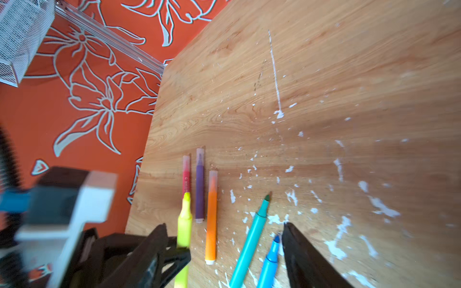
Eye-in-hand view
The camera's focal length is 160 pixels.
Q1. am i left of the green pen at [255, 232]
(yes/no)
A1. Yes

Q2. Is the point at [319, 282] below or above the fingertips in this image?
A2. Below

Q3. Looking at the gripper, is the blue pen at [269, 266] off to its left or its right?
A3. Right

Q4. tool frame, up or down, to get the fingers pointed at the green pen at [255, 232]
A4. Down

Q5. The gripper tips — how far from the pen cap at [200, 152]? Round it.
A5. 10 in

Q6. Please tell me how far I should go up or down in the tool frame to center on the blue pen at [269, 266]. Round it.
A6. 4 in down

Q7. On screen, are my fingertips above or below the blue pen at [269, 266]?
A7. Above

